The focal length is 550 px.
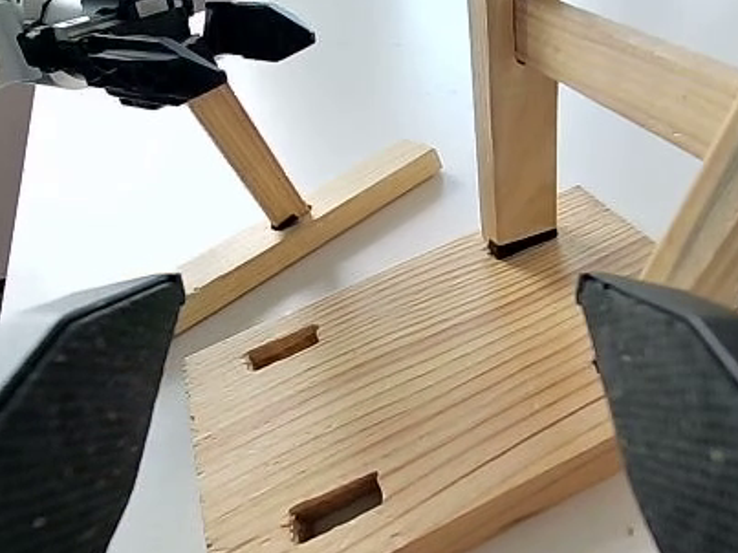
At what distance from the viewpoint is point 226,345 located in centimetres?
28.3

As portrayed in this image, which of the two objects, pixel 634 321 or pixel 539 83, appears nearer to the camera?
pixel 634 321

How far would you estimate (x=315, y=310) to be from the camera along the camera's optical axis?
28.3 centimetres

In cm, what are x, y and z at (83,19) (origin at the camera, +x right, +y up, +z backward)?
(-14.3, 13.0, -28.5)

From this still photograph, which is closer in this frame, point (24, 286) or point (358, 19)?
point (24, 286)

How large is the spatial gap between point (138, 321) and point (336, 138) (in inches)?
14.93

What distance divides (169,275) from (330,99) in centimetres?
43.0

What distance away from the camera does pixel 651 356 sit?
0.076m

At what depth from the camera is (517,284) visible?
0.259m

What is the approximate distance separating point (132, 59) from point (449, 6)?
419 mm

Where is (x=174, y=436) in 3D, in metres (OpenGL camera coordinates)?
(-0.094, -0.078, -0.281)

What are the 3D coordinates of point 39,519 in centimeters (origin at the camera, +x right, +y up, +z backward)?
(-3.6, -2.7, -6.5)

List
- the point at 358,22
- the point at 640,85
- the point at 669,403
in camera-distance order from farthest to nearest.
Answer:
1. the point at 358,22
2. the point at 640,85
3. the point at 669,403

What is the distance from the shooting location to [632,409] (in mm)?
82

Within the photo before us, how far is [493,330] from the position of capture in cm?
24.5

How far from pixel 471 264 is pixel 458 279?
0.038 feet

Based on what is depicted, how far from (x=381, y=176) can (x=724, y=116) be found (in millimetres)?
234

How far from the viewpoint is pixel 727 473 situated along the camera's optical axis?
61mm

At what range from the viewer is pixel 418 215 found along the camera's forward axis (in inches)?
13.95

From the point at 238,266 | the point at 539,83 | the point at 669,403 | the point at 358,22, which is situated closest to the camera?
the point at 669,403

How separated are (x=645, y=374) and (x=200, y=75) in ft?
0.758

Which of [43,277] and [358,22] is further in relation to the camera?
[358,22]

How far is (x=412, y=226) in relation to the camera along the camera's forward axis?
348mm
